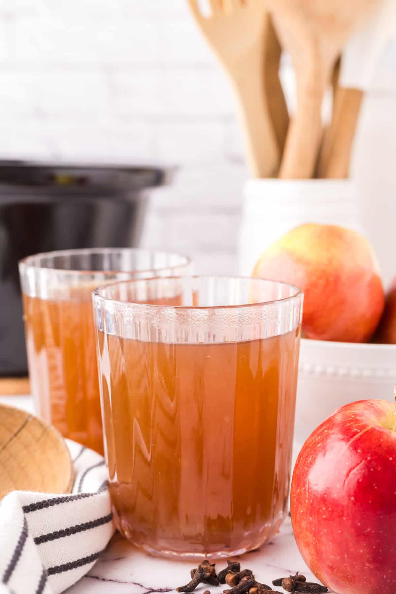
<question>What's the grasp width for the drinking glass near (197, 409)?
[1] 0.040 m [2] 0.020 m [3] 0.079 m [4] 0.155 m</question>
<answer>[3]</answer>
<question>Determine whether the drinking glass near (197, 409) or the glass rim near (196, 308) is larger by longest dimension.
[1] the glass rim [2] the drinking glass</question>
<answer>[2]</answer>
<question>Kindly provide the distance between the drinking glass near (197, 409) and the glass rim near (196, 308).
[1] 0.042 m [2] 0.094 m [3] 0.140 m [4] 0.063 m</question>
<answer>[1]</answer>
